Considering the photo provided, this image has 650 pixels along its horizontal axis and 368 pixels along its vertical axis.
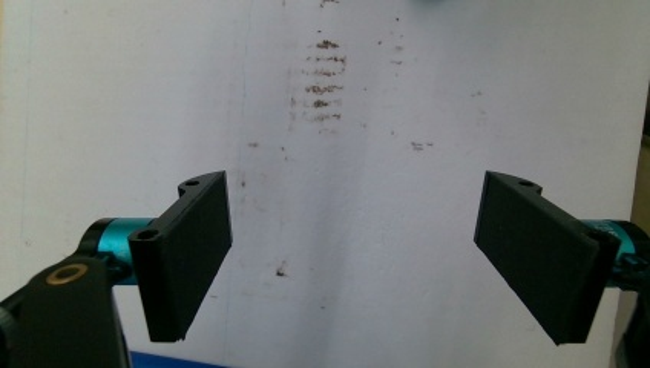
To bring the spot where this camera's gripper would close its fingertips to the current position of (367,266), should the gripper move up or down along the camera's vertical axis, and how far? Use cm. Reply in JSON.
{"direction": "down", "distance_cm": 5.5}

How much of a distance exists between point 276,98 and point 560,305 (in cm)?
22.3

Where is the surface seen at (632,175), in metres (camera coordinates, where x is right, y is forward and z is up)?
(0.226, 0.243, 0.006)

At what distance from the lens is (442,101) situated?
0.813ft

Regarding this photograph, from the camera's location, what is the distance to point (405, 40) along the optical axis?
24.8 centimetres

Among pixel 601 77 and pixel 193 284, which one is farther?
pixel 601 77

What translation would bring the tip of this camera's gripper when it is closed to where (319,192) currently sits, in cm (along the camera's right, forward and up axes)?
(-1.4, 14.2, 0.1)

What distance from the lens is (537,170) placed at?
24.6cm

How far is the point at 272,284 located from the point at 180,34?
20.8cm

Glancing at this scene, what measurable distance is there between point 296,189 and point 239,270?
0.079 metres

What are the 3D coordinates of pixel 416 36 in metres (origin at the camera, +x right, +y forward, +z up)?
(0.068, 0.247, 0.110)

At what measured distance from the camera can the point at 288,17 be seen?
0.253m

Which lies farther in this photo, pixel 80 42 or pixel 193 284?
pixel 80 42

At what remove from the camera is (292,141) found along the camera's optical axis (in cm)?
25.6

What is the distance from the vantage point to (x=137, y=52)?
0.261 meters

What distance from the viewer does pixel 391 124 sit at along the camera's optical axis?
0.250 meters

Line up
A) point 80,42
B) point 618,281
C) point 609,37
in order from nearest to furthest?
point 618,281, point 609,37, point 80,42

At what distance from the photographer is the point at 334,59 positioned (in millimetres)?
251

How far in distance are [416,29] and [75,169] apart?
0.290 m

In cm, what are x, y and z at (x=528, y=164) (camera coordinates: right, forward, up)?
(15.1, 24.6, 1.4)

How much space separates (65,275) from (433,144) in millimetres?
232

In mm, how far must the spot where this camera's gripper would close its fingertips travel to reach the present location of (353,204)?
142

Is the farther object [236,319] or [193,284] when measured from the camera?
[236,319]

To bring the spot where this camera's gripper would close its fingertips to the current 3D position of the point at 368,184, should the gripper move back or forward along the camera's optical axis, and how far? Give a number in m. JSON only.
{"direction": "forward", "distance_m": 0.140}

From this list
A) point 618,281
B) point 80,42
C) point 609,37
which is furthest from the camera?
point 80,42

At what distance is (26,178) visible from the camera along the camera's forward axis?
0.271m

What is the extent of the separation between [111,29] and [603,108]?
14.94 inches
